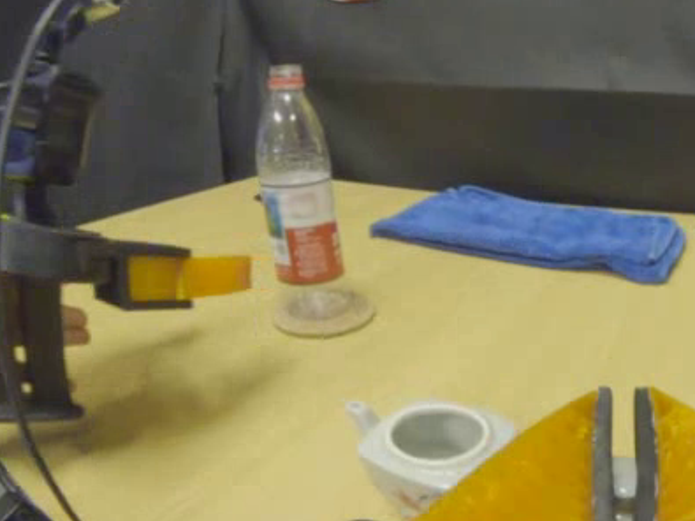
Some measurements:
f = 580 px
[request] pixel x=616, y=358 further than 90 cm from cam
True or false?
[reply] false
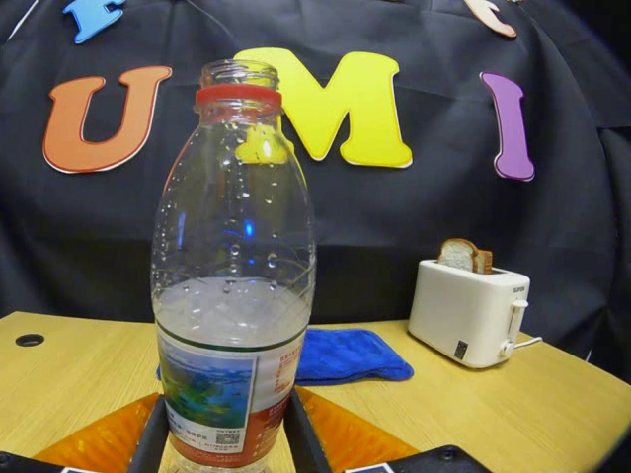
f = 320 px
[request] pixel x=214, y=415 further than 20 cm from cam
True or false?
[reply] false
